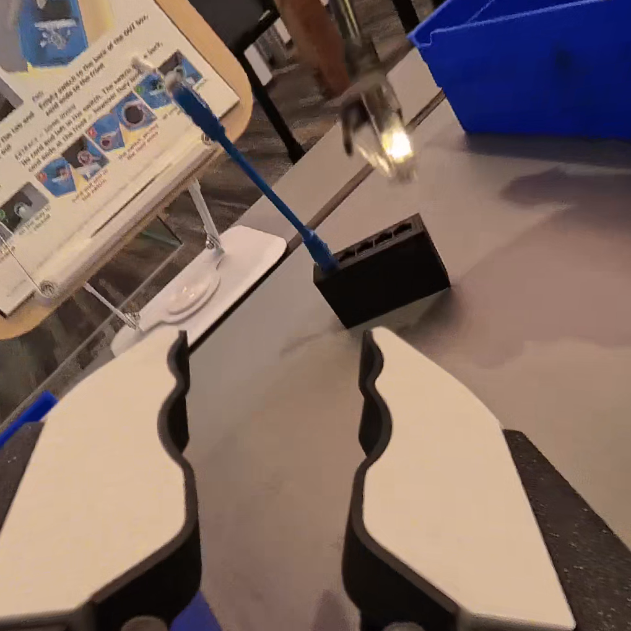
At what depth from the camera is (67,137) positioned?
426 millimetres

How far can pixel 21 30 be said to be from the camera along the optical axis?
417 mm

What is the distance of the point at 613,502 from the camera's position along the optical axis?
0.216m

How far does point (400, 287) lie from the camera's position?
1.202 ft

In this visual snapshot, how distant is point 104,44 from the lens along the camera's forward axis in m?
0.438

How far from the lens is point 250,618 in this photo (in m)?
0.256

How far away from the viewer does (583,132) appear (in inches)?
15.81

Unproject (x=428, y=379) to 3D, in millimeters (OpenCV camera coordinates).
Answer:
(24, 15, 108)

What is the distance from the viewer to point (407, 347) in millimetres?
119

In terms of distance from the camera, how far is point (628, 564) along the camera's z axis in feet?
0.228
